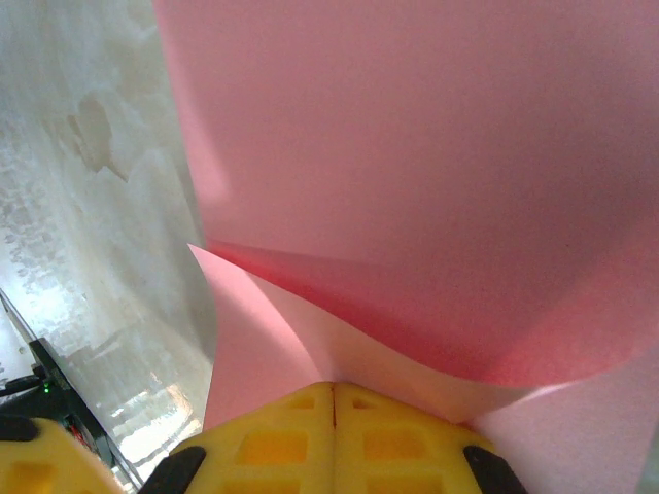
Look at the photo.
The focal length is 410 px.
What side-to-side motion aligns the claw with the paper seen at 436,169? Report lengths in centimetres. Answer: Right 1.4 centimetres
